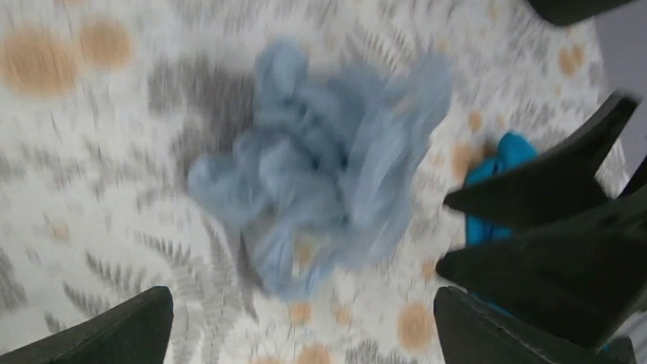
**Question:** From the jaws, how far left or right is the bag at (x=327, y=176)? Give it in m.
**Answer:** 0.011 metres right

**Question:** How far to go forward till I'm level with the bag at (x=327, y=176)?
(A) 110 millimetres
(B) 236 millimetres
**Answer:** (A)

